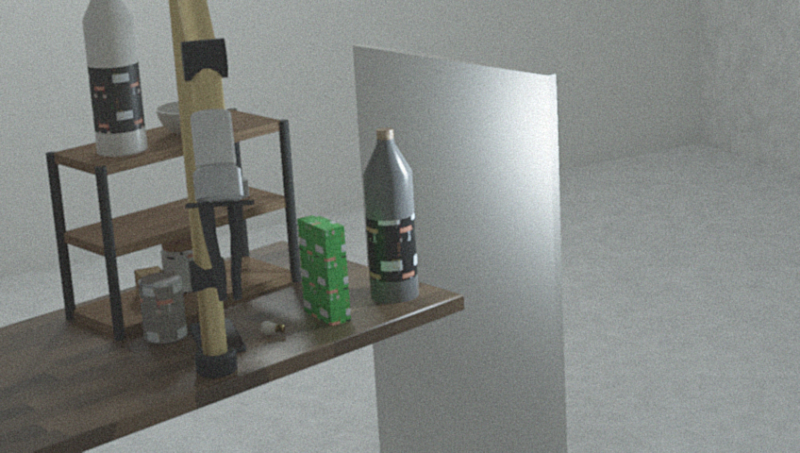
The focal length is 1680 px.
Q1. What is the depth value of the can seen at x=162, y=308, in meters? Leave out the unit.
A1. 2.86

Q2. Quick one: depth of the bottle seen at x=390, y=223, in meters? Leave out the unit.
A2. 2.97

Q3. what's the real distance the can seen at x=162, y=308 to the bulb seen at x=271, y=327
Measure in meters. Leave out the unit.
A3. 0.19

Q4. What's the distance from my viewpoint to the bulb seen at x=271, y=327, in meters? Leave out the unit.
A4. 2.89

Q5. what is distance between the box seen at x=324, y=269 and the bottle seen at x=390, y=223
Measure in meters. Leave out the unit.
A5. 0.16

